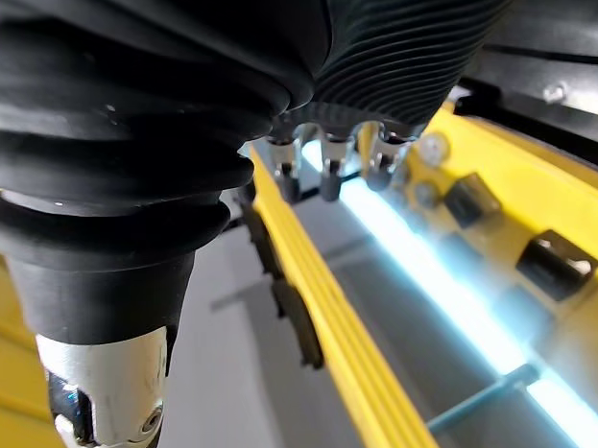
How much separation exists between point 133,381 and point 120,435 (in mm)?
16

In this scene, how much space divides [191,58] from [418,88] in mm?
75

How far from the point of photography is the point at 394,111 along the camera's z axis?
0.347 feet

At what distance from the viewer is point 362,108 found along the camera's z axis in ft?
0.33

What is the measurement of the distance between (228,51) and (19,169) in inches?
1.37

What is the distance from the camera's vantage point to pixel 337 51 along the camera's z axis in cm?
7.2

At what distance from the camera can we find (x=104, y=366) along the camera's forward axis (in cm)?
6.1

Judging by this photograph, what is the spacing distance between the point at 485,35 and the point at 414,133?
0.05 meters

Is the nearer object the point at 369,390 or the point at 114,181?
the point at 114,181

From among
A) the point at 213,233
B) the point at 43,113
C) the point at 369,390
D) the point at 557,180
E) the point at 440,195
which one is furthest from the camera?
the point at 440,195

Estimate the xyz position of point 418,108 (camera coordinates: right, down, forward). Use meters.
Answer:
(0.043, -0.041, 0.108)

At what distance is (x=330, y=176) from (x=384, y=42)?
0.11 metres

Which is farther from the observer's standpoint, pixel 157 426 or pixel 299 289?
pixel 299 289

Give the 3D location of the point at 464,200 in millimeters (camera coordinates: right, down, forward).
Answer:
(387, -53, 700)

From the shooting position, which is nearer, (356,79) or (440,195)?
(356,79)

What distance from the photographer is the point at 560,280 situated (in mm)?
543

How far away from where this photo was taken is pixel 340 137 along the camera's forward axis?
0.14 meters

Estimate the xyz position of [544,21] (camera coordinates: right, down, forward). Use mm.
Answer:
(160, -132, 196)

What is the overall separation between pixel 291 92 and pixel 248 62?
0.01 meters

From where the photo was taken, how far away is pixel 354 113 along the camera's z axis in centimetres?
10.3

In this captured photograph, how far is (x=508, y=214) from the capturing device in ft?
2.04

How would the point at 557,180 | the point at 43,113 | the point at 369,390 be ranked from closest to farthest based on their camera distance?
the point at 43,113 → the point at 369,390 → the point at 557,180

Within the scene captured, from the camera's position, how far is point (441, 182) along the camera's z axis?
76.3 cm
